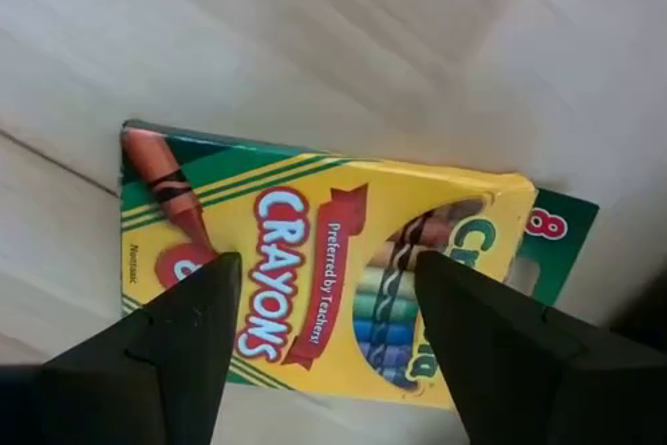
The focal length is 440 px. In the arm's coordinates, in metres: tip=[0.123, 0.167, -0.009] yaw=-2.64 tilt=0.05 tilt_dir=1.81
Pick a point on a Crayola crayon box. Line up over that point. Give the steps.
Crayola crayon box: pixel (330, 217)
Where the gripper would land: (339, 274)
Offset right in the image ≈ -0.003 m
Offset up in the image ≈ 0.018 m
Image right, in the arm's axes = (cos(yaw), sin(yaw)) = (cos(-2.64), sin(-2.64)) = (-0.877, -0.481)
Image up, in the arm's axes = (-sin(yaw), cos(yaw)) = (0.481, -0.877)
Move = offset right × image right + offset up × image up = -0.003 × (-0.877, -0.481) + 0.018 × (0.481, -0.877) = (0.011, -0.014) m
New position = tip + move = (0.123, 0.167) + (0.011, -0.014) = (0.134, 0.153) m
Distance to move = √(0.011² + (-0.014)²) = 0.018 m
Already lined up (within 0.02 m)? 0.018 < 0.02, so yes
